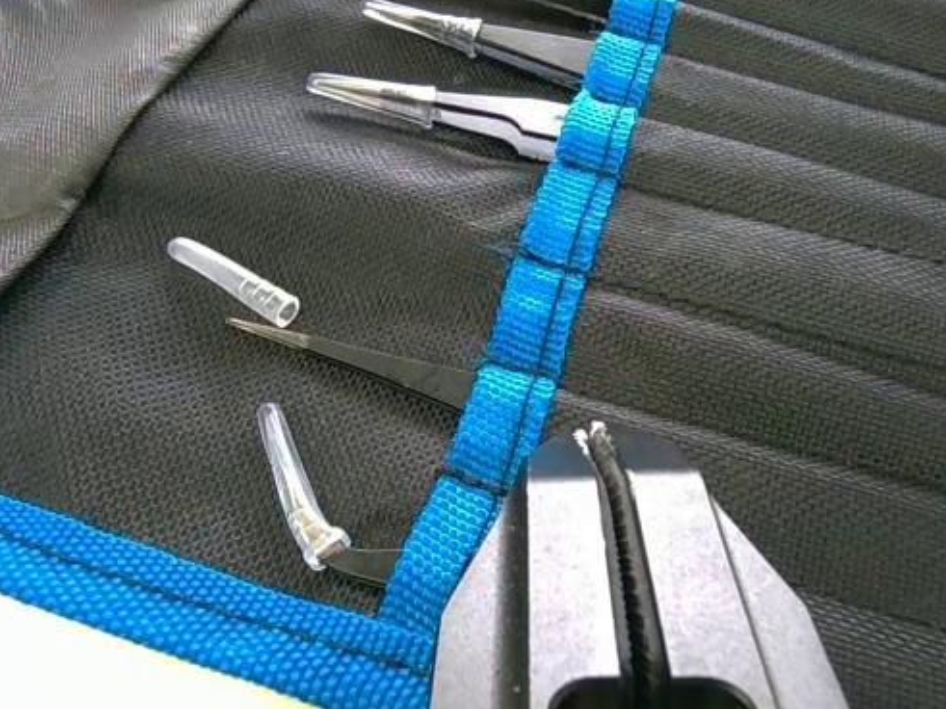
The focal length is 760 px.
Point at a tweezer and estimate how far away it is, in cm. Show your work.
Position in the image: (521, 122)
Edges: (317, 73), (558, 133)
Size in the image = √((558 - 317)² + (133 - 73)²) = 248 px
Real size ≈ 4.8 cm
Distance from the camera = focal length × real size / size in the image = 760 × 4.8 / 248 = 14.7 cm
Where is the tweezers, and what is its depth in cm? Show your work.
Position in the image: (444, 384)
Edges: (256, 322), (468, 392)
Size in the image = √((468 - 256)² + (392 - 322)²) = 223 px
Real size ≈ 3.6 cm
Distance from the camera = focal length × real size / size in the image = 760 × 3.6 / 223 = 12.3 cm
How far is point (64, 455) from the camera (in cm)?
11.1
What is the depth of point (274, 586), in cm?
10.2
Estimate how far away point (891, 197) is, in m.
0.13
